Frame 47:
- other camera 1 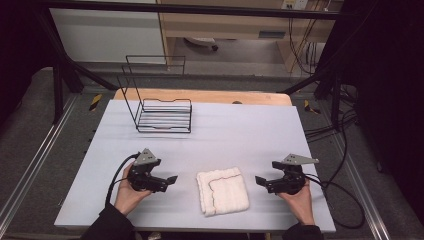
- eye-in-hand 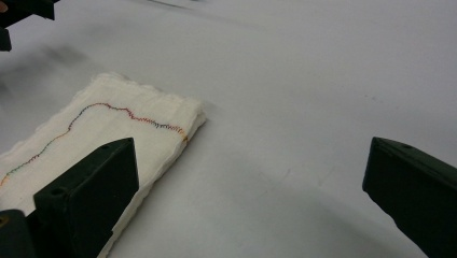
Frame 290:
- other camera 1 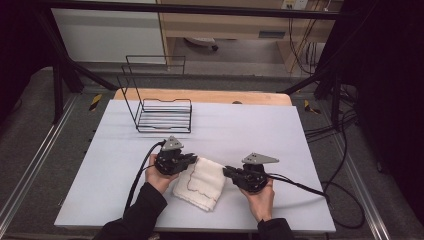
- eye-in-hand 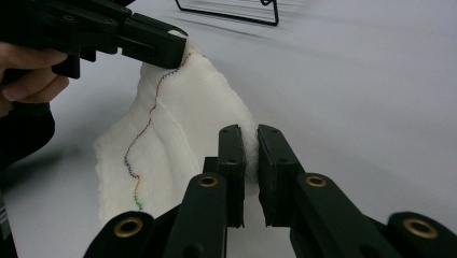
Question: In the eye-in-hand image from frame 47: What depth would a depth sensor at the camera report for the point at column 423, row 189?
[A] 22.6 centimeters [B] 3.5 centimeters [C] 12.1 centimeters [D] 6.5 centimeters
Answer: D

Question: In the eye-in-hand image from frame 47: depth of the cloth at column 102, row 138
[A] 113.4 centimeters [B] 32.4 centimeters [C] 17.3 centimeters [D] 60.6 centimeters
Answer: C

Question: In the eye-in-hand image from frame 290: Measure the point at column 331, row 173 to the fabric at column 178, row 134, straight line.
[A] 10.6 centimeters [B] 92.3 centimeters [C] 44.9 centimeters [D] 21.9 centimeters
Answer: A

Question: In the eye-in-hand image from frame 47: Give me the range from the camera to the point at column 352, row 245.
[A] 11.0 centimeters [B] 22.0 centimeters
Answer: A

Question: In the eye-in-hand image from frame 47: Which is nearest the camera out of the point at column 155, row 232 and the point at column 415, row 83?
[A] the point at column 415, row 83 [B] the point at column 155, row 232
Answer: B

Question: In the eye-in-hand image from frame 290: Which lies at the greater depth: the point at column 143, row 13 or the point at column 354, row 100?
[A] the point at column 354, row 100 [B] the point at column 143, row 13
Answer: B

